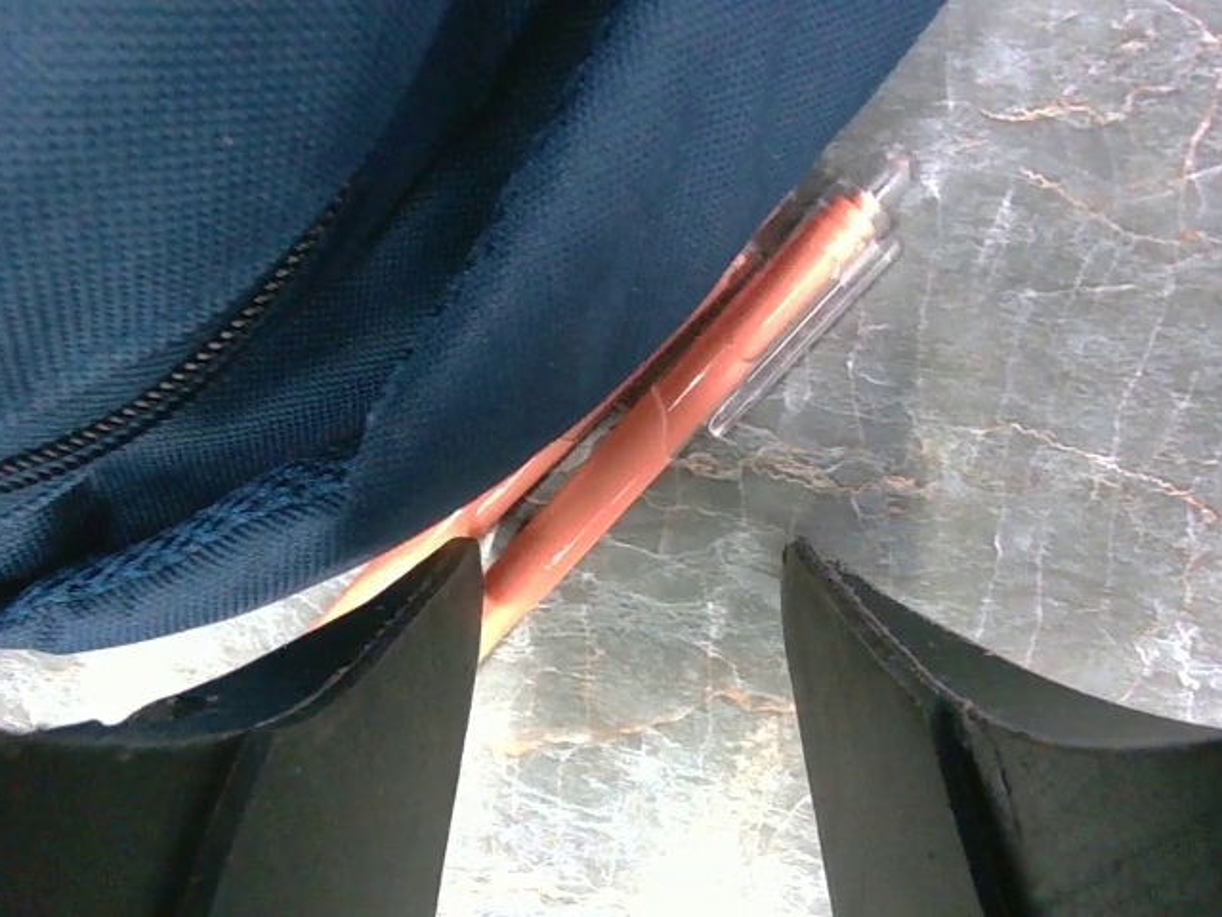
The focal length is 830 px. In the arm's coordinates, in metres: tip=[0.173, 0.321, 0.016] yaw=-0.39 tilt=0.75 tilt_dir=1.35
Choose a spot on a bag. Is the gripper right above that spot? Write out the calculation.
Bag: pixel (272, 247)
Spot straight below the gripper: (639, 543)
Offset right in the picture: about -0.019 m
Offset up in the picture: about 0.047 m
Picture right, in the arm's axes = (cos(yaw), sin(yaw)) = (cos(-0.39), sin(-0.39)) = (0.925, -0.380)
Picture up, in the arm's axes = (-sin(yaw), cos(yaw)) = (0.380, 0.925)
Move = offset right * picture right + offset up * picture up = -0.019 * (0.925, -0.380) + 0.047 * (0.380, 0.925) = (0.000, 0.051) m
Goal = tip + move = (0.173, 0.321) + (0.000, 0.051) = (0.173, 0.372) m
Length of the move = sqrt(0.000^2 + 0.051^2) = 0.051 m
Lined up (within 0.02 m)? 0.051 >= 0.02, so no
